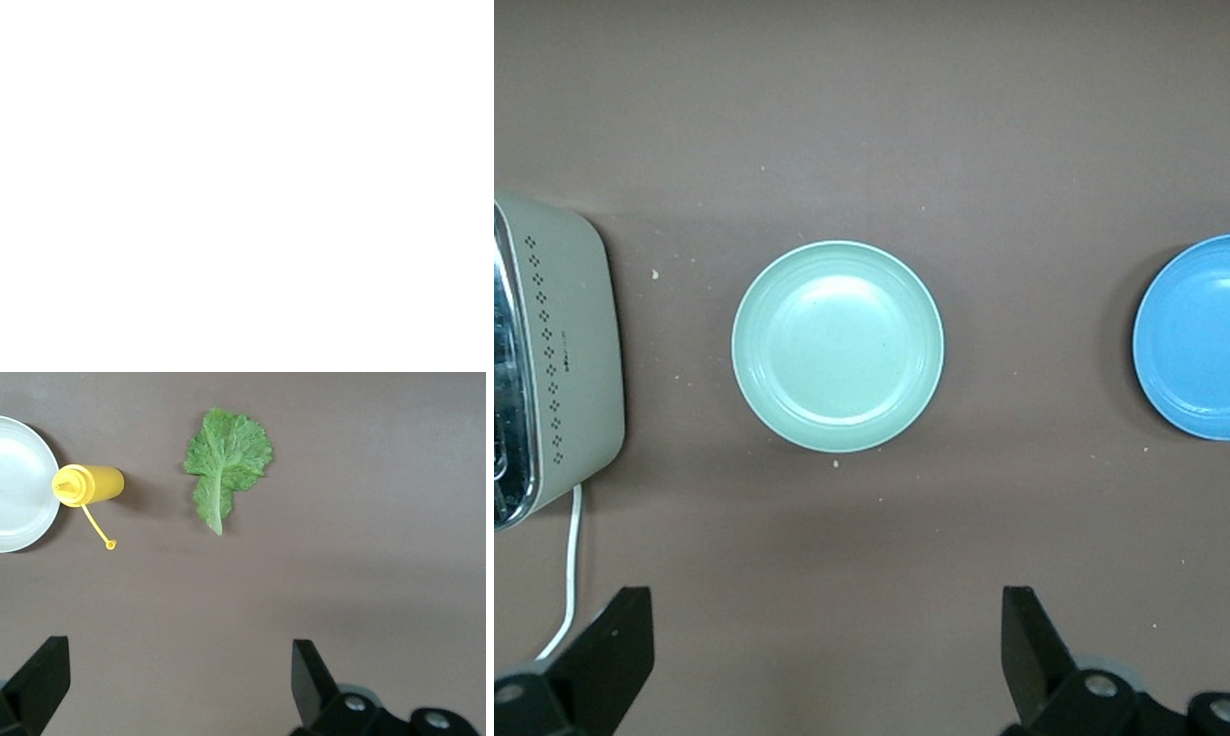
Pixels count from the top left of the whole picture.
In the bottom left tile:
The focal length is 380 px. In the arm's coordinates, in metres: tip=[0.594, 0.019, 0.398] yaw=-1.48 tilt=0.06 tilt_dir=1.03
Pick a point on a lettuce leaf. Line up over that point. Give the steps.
Lettuce leaf: at (226, 464)
Where the gripper would land: (211, 529)
Error right in the picture ≈ 0.022 m
Error up in the picture ≈ 0.091 m
Picture right, in the arm's axes = (cos(yaw), sin(yaw)) = (cos(-1.48), sin(-1.48)) = (0.091, -0.996)
Picture up, in the arm's axes = (-sin(yaw), cos(yaw)) = (0.996, 0.091)
Move = error right * picture right + error up * picture up = 0.022 * (0.091, -0.996) + 0.091 * (0.996, 0.091) = (0.093, -0.014) m
Target = tip + move = (0.594, 0.019) + (0.093, -0.014) = (0.687, 0.005) m
Length of the move = sqrt(0.093^2 + (-0.014)^2) = 0.094 m
Lined up before moving (within 0.02 m)? 0.094 >= 0.02, so no
